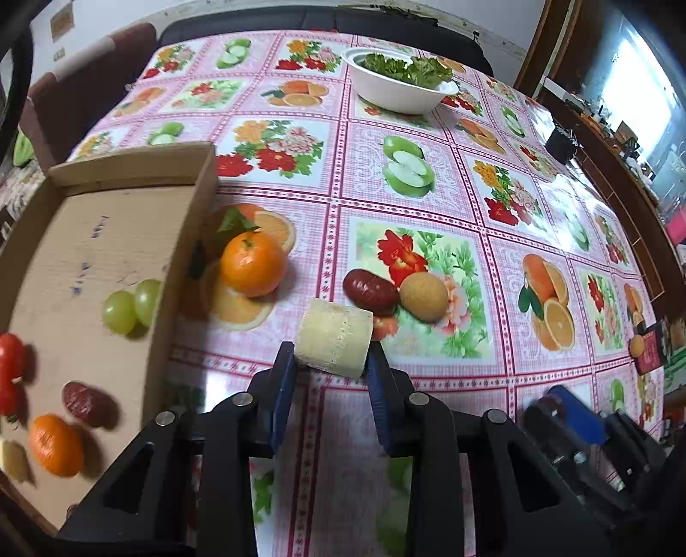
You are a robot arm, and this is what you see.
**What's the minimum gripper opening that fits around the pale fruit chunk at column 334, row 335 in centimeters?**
about 3.0 centimetres

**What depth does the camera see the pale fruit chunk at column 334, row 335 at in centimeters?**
about 11.2 centimetres

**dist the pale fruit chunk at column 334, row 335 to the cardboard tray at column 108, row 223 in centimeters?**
about 18.9 centimetres

